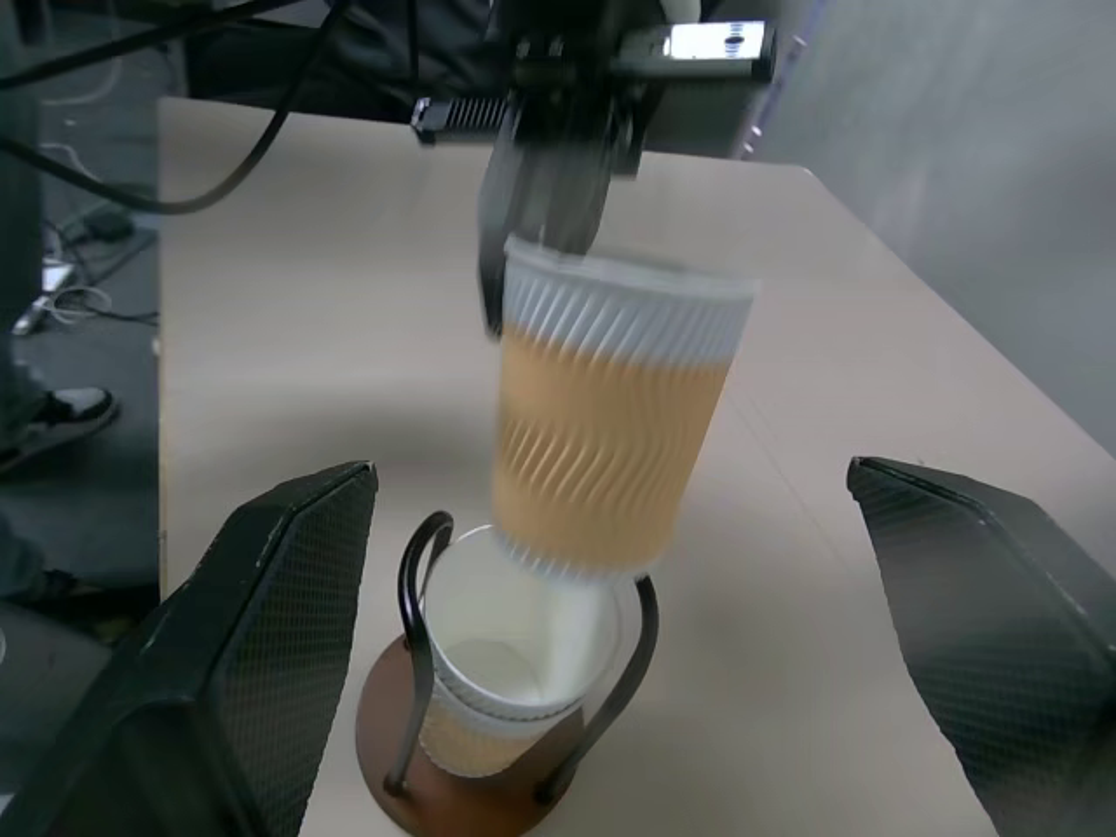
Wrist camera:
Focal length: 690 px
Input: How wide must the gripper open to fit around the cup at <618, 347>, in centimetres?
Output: 5.5 centimetres
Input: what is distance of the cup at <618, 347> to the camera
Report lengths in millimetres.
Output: 160 millimetres
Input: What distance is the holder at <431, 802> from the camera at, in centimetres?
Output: 28.4 centimetres
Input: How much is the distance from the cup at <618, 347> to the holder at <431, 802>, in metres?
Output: 0.225 metres
